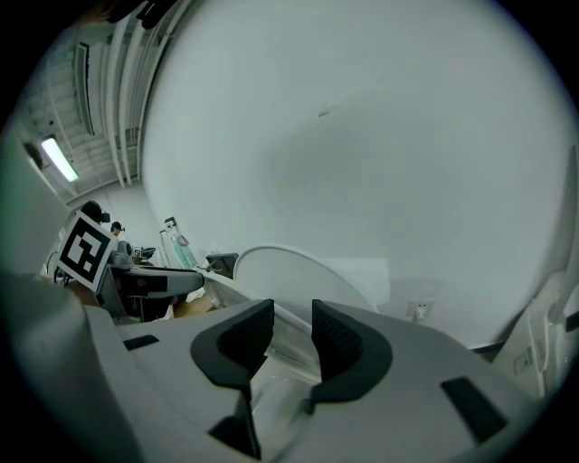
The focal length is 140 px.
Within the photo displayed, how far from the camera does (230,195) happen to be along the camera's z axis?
0.578m

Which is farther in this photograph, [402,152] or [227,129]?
[227,129]

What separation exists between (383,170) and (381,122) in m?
0.109

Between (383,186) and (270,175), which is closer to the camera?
(383,186)

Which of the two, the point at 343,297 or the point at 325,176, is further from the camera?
the point at 325,176

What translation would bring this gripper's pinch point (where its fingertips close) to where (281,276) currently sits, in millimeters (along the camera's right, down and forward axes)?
(-8, 21, 118)

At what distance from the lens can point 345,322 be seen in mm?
69

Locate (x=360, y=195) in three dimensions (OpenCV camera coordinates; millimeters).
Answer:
(172, -91, 311)

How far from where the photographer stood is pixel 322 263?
0.179 m

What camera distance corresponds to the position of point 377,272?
0.230m

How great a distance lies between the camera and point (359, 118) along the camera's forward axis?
23.6 centimetres

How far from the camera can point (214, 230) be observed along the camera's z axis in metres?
0.796

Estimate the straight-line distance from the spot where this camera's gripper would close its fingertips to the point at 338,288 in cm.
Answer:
10.2

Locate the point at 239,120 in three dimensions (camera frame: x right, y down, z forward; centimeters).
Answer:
(-18.6, -40.3, 39.4)

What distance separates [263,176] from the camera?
1.447 ft

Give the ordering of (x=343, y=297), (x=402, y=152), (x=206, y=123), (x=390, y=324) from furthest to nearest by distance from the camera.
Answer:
1. (x=206, y=123)
2. (x=402, y=152)
3. (x=343, y=297)
4. (x=390, y=324)

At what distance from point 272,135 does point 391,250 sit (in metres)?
0.473

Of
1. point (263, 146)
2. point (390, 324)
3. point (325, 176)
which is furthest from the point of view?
point (263, 146)

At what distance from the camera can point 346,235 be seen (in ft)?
1.222

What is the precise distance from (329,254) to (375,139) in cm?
33.9

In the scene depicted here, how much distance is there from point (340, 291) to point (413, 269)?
0.303m

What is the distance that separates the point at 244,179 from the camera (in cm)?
49.2

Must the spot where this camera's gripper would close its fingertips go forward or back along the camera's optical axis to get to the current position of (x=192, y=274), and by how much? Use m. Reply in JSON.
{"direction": "forward", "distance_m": 0.058}

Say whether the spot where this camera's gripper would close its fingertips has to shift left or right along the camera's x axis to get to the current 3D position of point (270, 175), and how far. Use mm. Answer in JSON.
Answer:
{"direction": "left", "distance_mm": 61}

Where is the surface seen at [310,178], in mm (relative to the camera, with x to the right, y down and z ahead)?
(55, -149, 360)

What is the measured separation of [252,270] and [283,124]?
15.60 inches

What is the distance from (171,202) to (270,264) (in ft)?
5.355
